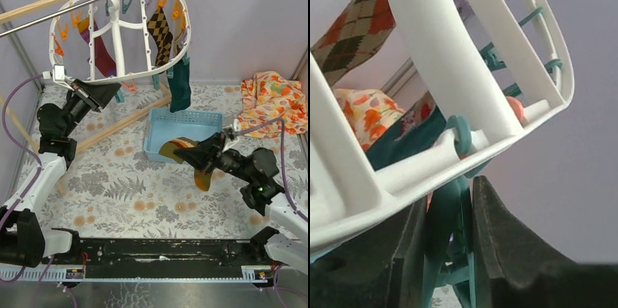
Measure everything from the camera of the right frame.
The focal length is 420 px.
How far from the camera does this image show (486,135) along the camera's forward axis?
146mm

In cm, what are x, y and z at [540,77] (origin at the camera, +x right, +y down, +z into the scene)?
(4.5, -4.5, 24.2)

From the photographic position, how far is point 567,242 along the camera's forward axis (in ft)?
2.87

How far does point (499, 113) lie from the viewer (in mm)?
148

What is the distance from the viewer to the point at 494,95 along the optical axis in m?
0.15

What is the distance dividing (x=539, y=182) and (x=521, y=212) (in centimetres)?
7.8

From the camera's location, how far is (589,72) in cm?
83.3

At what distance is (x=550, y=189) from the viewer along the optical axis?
88.1 centimetres

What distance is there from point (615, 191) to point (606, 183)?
0.86 inches

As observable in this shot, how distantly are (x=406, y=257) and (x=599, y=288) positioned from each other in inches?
2.04

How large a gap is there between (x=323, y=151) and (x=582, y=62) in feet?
2.64

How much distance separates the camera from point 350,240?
0.293 feet

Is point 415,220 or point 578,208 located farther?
point 578,208

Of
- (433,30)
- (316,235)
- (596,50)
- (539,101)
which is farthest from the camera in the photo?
(596,50)

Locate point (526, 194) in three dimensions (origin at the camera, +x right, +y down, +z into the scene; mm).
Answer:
(133, 85, 900)

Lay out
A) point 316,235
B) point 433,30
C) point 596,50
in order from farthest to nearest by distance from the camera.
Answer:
point 596,50, point 433,30, point 316,235

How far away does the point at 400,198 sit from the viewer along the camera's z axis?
0.11 meters

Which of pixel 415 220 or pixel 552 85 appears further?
pixel 552 85

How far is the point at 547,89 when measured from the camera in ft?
0.80

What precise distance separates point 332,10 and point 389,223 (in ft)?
2.04

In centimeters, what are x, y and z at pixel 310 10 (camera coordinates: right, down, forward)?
(-23.1, -21.7, 61.3)

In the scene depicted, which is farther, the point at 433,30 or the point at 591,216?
the point at 591,216

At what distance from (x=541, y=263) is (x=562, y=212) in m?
0.83
